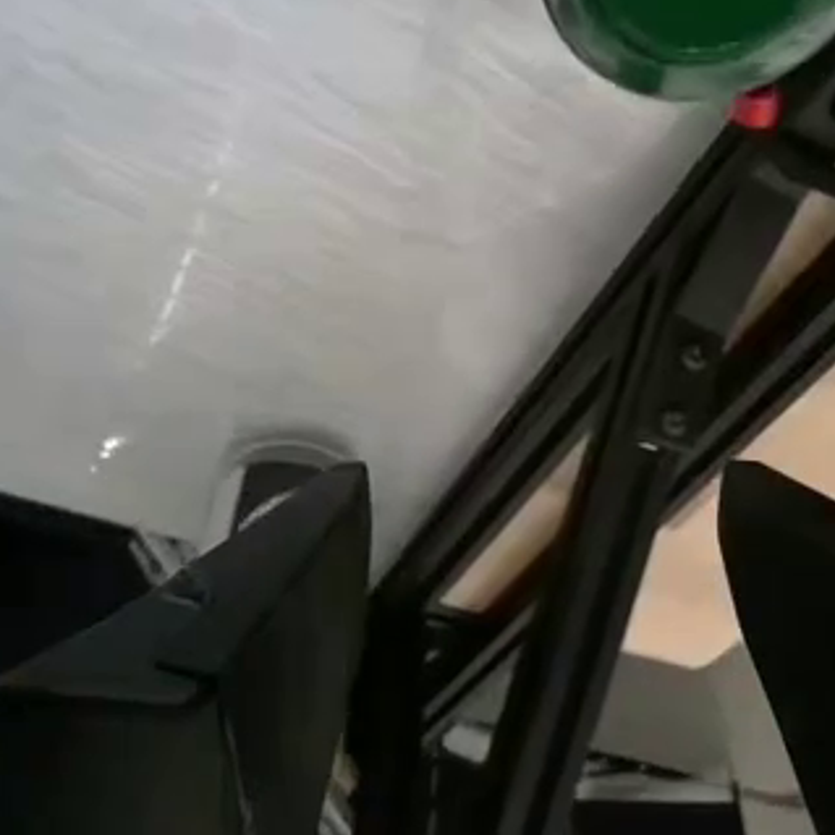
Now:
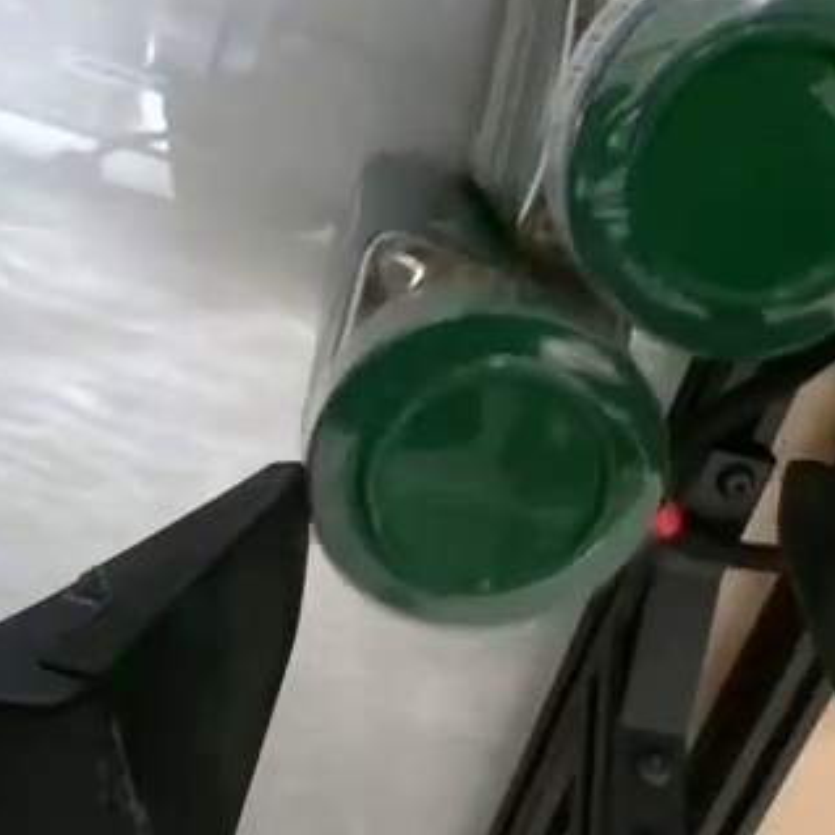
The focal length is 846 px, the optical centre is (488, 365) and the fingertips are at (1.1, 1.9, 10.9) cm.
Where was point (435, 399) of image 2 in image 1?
out of view
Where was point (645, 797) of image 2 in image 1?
[678, 380]
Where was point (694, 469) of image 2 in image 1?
[817, 83]
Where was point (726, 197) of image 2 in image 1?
out of view
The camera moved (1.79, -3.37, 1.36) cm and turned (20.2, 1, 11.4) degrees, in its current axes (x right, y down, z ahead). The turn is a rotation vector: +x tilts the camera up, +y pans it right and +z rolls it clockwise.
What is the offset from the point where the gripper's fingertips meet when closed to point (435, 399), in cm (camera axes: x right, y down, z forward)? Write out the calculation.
Same point in image 1: out of view, so can't triangulate
Estimated depth ≈ 10.1 cm
Right of the camera = (x - centre x) × depth / focal length = (435 - 488) × 10.1 / 846 = -0.6 cm
Down from the camera = (y - centre y) × depth / focal length = (399 - 365) × 10.1 / 846 = 0.4 cm
Offset = (right, down, depth) - fingertips = (-0.6, 0.4, 10.1) - (1.1, 1.9, 10.9) = (-1.7, -1.5, -0.8) cm
Between the fingers? maybe
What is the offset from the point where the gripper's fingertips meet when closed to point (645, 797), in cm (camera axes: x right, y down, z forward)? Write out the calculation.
Same point in image 1: (678, 380)
Lens distortion: small
With the camera's turn undone = (678, 380) rotated by (-20.2, -1, -11.4) degrees = (704, 650)
Disparity in y = 650 - 797 = -147 px
Pixels from centre = 650 - 365 = 285 px
Depth = (focal length × move down - pixels from centre × move ahead) / disparity = (846 × (-3.37) - 285 × 1.36) / (-147) = (-2851.02 - 387.6) / (-147) = -3238.62 / (-147) = 22.0 cm
Right of the camera = (x - centre x) × depth / focal length = (645 - 488) × 22.0 / 846 = 4.1 cm
Down from the camera = (y - centre y) × depth / focal length = (797 - 365) × 22.0 / 846 = 11.2 cm
Offset = (right, down, depth) - fingertips = (4.1, 11.2, 22.0) - (1.1, 1.9, 10.9) = (3.0, 9.3, 11.1) cm
Between the fingers? no
